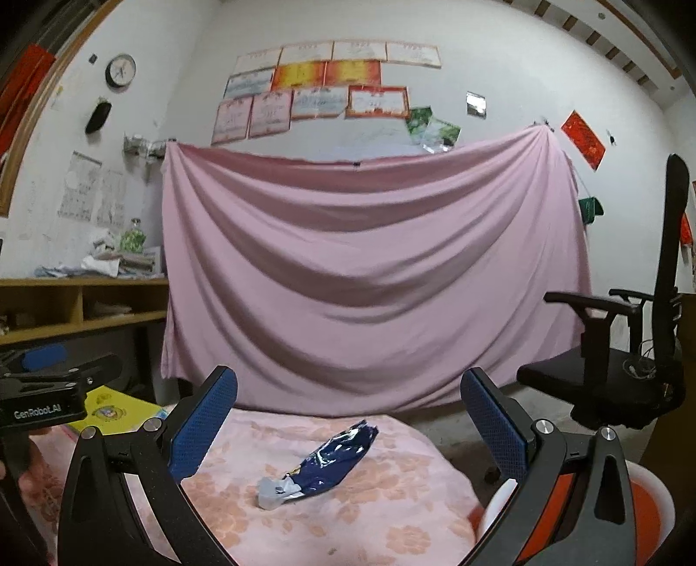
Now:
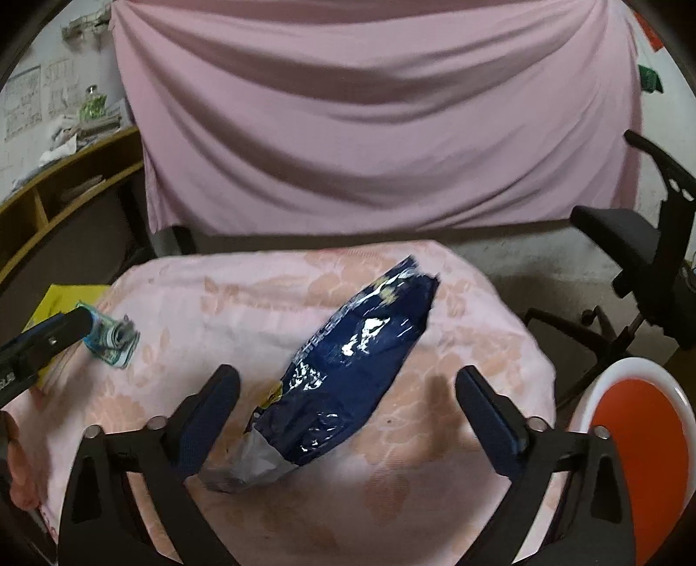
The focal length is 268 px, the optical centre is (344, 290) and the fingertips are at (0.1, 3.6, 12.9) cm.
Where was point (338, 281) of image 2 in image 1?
[328, 430]
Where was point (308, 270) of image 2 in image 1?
[312, 425]
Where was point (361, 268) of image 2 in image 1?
[340, 426]
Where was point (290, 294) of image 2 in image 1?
[301, 435]
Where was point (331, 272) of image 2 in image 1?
[324, 427]
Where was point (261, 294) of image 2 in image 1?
[285, 433]
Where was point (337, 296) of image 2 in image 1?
[327, 437]
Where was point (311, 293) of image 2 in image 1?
[313, 435]
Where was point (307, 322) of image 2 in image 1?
[312, 446]
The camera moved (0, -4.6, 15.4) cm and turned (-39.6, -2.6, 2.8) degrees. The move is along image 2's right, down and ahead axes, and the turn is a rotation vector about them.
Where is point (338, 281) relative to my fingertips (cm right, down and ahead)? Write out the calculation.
Match in image 1: (328, 430)
Lens distortion: too large to triangulate
Estimated depth ≈ 15.6 cm
Right of the camera = (x - centre x) * depth / focal length = (338 - 344) * 15.6 / 268 = -0.3 cm
Down from the camera = (y - centre y) * depth / focal length = (281 - 290) * 15.6 / 268 = -0.5 cm
From the fingertips = (right, down, depth) - fingertips = (-0.3, -0.5, 15.6) - (0.1, 3.6, 12.9) = (-0.4, -4.1, 2.7) cm
Would closing now pinch that exact spot? no
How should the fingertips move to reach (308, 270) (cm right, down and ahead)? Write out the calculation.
Match in image 1: (312, 425)
Lens distortion: too large to triangulate
Estimated depth ≈ 16.3 cm
Right of the camera = (x - centre x) * depth / focal length = (308 - 344) * 16.3 / 268 = -2.2 cm
Down from the camera = (y - centre y) * depth / focal length = (270 - 290) * 16.3 / 268 = -1.2 cm
From the fingertips = (right, down, depth) - fingertips = (-2.2, -1.2, 16.3) - (0.1, 3.6, 12.9) = (-2.3, -4.8, 3.4) cm
Would closing now pinch that exact spot? no
